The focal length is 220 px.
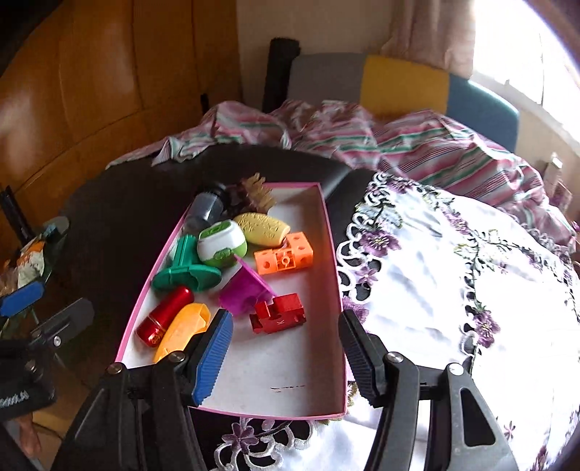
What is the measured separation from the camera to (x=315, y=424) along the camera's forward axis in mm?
134

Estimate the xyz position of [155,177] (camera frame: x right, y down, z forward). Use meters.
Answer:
(-0.330, -0.192, 0.477)

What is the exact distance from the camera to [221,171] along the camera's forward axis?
46.0 cm

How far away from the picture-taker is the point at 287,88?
89.6 centimetres

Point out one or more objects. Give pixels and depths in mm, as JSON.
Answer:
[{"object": "magenta cup", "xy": [243, 294], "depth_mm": 187}, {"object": "pink-rimmed tray", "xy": [328, 231], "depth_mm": 242}, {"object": "red tube", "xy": [165, 321], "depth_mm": 177}, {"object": "red block", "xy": [278, 315], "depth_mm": 175}, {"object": "green-and-white gadget", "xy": [220, 245], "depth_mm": 209}, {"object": "white embroidered cloth", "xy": [453, 271], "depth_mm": 241}]

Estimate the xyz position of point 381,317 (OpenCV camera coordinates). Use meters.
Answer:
(0.097, 0.064, 0.201)

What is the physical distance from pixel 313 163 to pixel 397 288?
0.344 meters

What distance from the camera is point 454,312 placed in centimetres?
19.8

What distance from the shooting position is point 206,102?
3.410 ft

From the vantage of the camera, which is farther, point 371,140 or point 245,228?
point 371,140

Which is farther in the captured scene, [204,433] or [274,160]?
[274,160]

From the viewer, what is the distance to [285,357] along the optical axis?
174mm

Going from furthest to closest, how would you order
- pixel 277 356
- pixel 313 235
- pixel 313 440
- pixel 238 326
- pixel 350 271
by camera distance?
pixel 313 235 > pixel 350 271 > pixel 238 326 > pixel 277 356 > pixel 313 440

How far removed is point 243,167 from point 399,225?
1.135 feet

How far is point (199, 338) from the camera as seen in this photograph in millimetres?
89

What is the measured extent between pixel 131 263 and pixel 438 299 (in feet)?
1.346

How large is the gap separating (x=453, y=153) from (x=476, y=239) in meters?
0.345

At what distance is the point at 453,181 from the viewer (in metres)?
0.462
